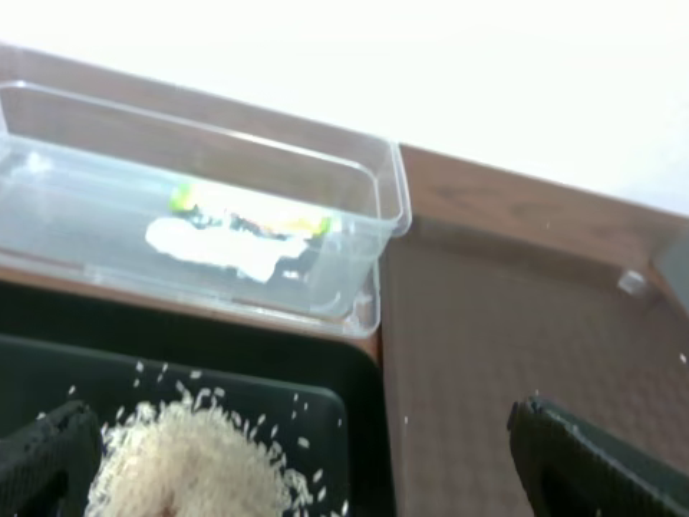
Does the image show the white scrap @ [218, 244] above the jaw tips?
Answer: yes
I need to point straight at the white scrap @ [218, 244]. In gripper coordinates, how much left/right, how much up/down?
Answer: left by 5.4 cm and down by 5.3 cm
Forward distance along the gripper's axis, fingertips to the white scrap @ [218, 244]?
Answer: 20.7 cm
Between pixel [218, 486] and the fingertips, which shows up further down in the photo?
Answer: pixel [218, 486]
